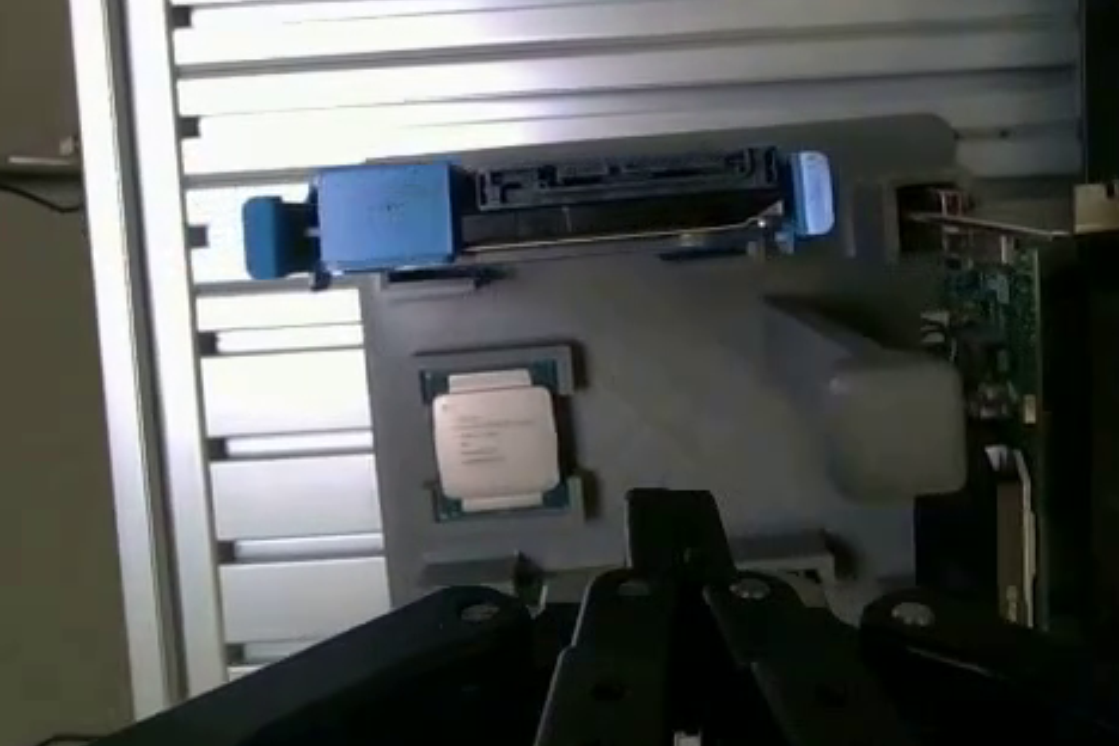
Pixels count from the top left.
Please tell me the depth of the cpu as seen from the camera.
=> ~12.5 in
How much is the width of the cpu?
=> ~1.7 in
